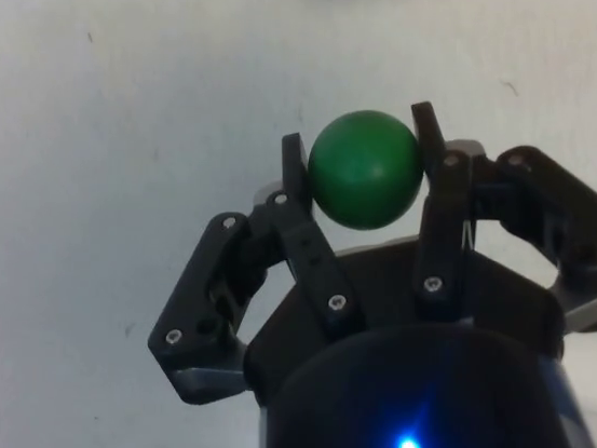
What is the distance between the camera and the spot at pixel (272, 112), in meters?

0.42 m.

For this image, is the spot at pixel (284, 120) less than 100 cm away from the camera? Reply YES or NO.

YES.

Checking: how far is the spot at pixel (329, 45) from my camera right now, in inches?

15 in.

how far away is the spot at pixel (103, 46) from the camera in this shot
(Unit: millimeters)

389 mm.

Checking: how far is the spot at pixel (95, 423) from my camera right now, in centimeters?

62 cm.

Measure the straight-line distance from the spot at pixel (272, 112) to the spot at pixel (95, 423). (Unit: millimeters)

370 mm.

